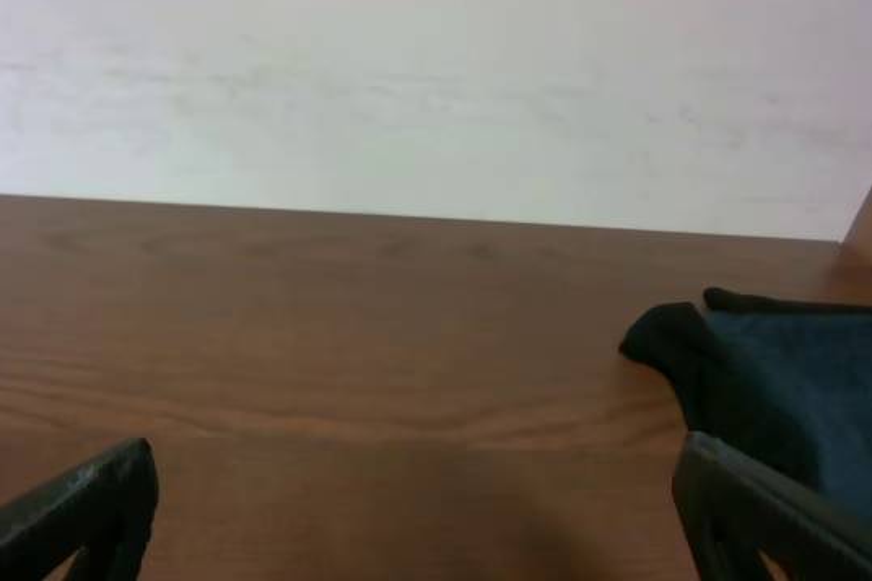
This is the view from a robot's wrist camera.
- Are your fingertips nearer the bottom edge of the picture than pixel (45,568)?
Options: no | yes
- no
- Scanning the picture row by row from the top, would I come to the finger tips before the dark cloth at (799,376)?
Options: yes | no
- no
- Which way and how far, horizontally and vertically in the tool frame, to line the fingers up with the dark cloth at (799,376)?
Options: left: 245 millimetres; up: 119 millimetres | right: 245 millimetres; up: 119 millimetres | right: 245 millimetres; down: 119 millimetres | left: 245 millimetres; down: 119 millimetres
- right: 245 millimetres; down: 119 millimetres
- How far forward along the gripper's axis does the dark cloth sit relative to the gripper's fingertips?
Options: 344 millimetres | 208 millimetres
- 208 millimetres
